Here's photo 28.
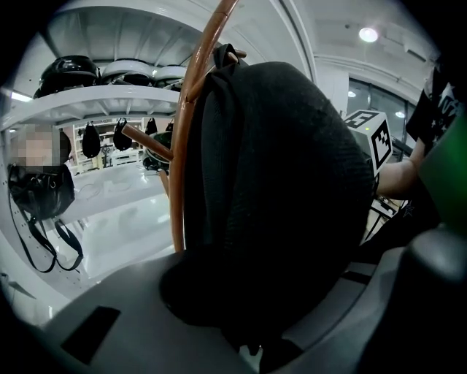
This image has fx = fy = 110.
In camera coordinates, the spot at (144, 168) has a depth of 0.587 metres.
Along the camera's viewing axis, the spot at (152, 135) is 0.622 metres out.
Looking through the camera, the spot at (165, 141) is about 0.561 metres away.
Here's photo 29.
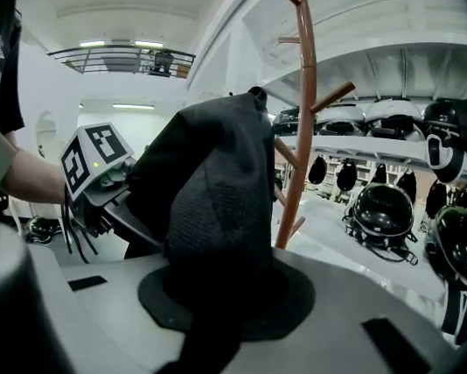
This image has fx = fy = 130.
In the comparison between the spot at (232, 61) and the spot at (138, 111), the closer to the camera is the spot at (232, 61).
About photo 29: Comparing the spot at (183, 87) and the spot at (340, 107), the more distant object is the spot at (183, 87).
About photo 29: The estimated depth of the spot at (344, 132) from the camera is 0.472 metres.
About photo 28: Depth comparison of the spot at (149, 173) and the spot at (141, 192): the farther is the spot at (149, 173).
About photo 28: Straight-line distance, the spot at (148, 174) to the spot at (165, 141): 0.219 metres.
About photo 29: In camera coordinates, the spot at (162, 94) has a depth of 3.176 metres.
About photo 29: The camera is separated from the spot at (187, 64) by 2.770 metres.
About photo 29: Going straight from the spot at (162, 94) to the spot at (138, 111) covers 1.008 metres.
